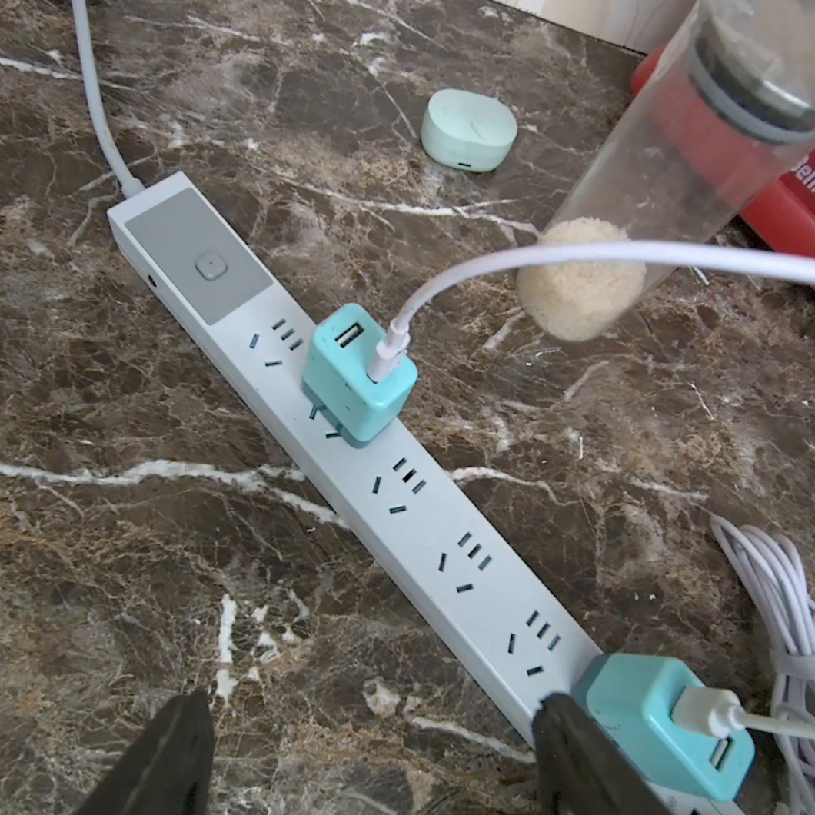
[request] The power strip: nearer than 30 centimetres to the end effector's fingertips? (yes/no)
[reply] Yes.
